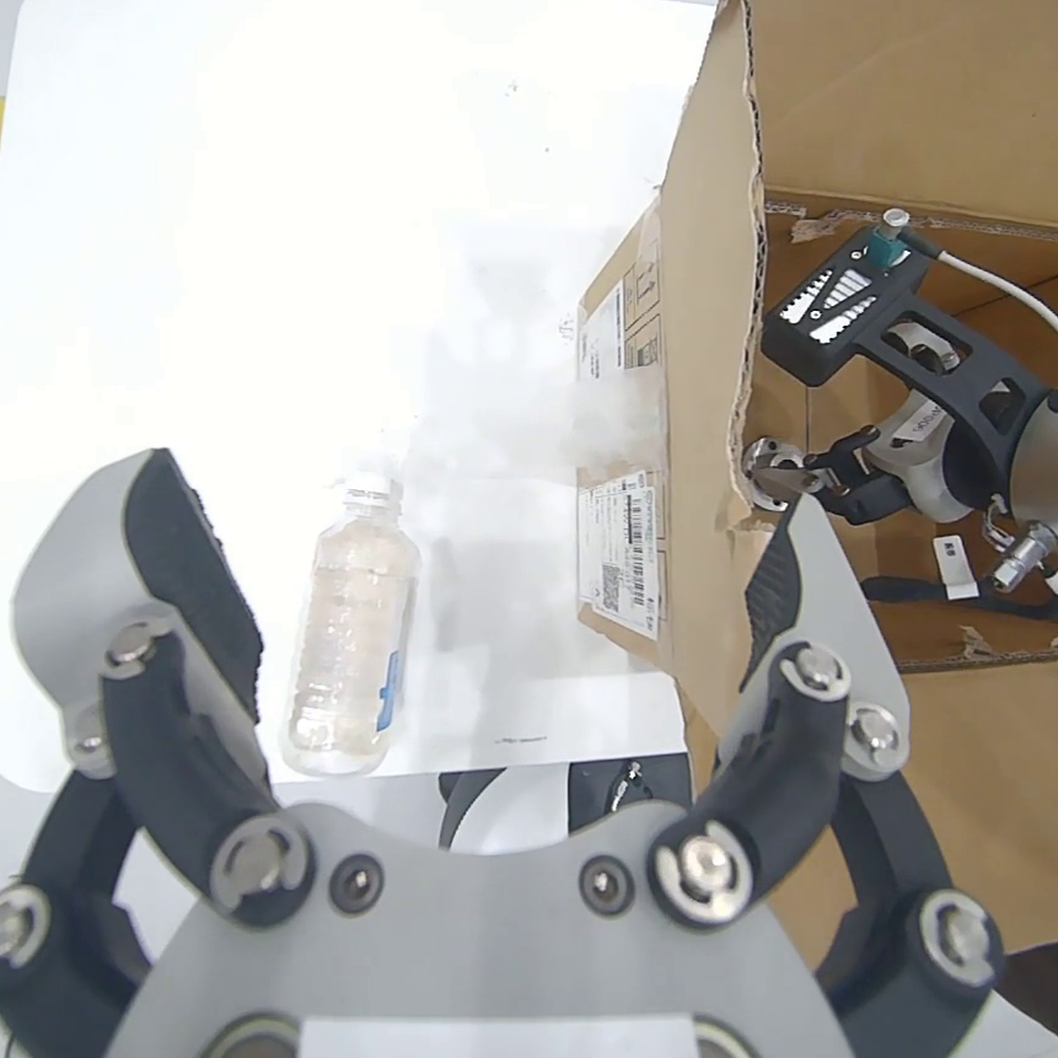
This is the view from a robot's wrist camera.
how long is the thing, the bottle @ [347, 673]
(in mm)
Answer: It measures roughly 187 millimetres.
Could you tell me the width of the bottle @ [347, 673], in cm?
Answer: I'd say 6.4 centimetres.
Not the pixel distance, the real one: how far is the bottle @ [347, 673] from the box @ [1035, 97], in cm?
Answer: I'd say 47.0 centimetres.
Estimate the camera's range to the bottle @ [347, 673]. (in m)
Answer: Depth: 0.346 metres.
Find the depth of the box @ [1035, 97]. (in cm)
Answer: Looks like 26.2 centimetres.
